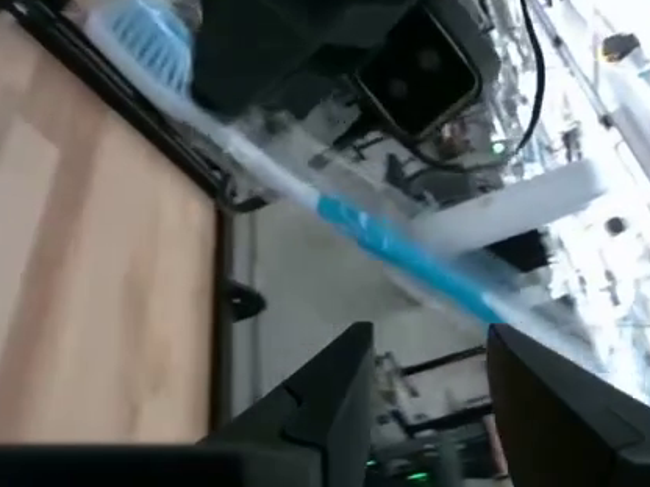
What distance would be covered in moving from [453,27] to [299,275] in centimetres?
296.4

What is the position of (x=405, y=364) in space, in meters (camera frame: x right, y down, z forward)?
(0.720, 1.075, 4.427)

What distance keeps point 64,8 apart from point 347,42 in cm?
49.9

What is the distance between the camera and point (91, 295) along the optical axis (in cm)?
46.9

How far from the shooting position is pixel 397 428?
3.559 m

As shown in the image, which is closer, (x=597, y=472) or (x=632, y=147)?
(x=597, y=472)

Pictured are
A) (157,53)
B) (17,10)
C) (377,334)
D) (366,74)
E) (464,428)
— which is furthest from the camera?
(377,334)

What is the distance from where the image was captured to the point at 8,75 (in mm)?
477

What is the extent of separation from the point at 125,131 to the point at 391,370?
11.169ft

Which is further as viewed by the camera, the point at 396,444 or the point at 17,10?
the point at 396,444

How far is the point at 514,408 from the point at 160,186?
0.593 meters

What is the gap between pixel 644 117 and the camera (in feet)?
13.084

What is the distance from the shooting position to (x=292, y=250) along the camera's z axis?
3.204 meters

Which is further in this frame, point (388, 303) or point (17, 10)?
point (388, 303)

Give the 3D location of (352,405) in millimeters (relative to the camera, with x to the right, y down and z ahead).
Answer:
(4, 24, 74)

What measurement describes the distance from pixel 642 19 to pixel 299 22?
4788mm

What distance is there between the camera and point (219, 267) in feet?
2.175

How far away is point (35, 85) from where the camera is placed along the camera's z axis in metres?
0.501

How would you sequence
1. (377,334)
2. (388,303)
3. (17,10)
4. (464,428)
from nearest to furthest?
(17,10) → (464,428) → (377,334) → (388,303)

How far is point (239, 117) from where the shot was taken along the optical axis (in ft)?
0.433

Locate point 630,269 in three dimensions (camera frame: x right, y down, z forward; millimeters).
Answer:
(2701, 227, 4195)

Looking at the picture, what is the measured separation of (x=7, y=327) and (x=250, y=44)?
0.349 meters

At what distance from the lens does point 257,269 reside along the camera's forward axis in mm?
2691
